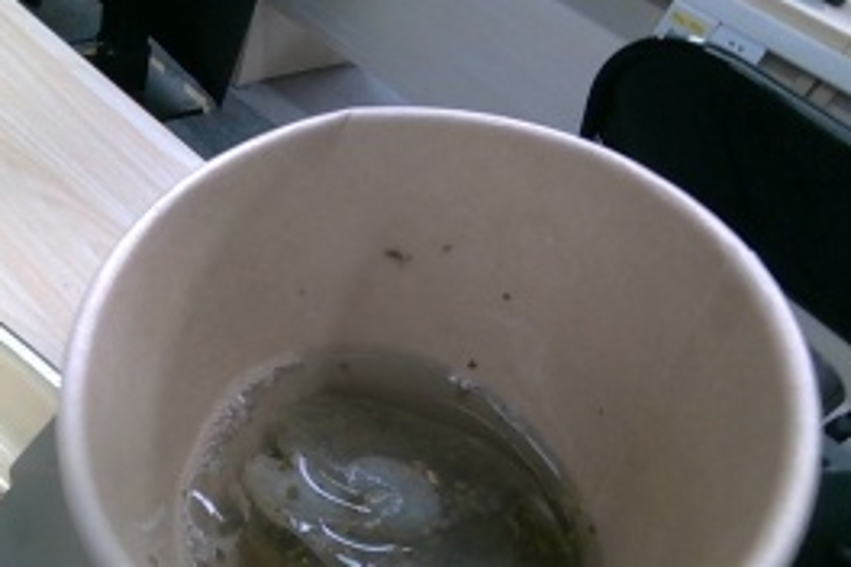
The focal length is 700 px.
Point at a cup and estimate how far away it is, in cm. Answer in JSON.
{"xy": [440, 236], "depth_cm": 10.6}
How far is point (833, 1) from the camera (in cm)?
120.5
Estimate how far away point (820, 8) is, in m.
1.149
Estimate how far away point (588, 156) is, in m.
0.087
